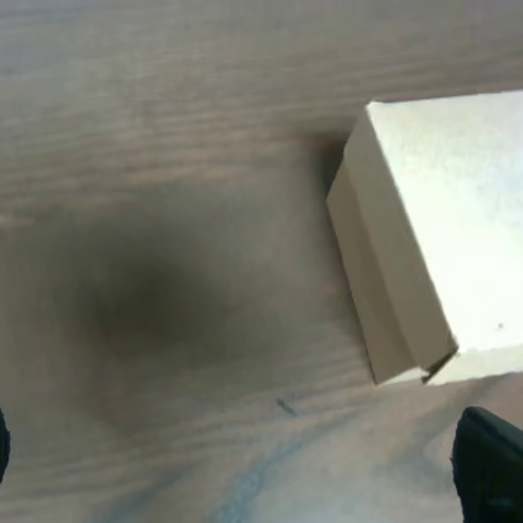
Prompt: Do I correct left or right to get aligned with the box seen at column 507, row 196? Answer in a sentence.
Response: Relative to my fingers, the box seen at column 507, row 196 is on my right.

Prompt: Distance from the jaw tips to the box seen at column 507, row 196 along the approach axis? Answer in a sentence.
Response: Along where the gripper points, the separation between its tips and the box seen at column 507, row 196 is 5.9 in.

